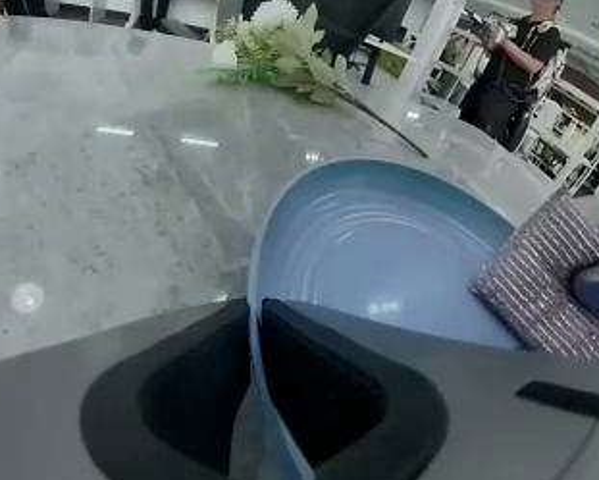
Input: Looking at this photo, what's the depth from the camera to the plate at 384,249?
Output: 190 mm
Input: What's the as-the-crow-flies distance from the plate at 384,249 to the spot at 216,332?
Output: 128 mm
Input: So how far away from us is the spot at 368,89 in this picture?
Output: 510 mm
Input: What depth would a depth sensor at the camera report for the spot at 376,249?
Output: 187 mm
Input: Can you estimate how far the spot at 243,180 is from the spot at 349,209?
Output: 76 mm
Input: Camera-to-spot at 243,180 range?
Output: 200 mm
